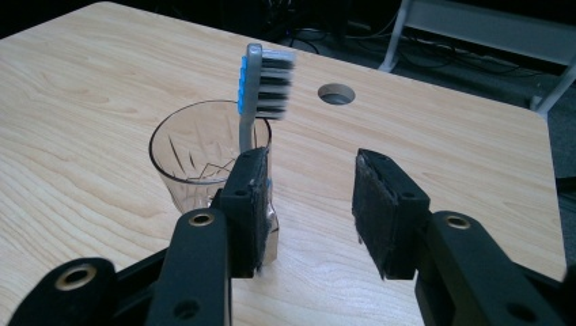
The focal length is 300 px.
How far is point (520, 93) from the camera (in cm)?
153.2
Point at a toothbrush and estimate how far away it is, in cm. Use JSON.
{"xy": [266, 68], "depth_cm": 9.7}
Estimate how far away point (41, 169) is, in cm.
30.3
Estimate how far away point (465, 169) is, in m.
0.306
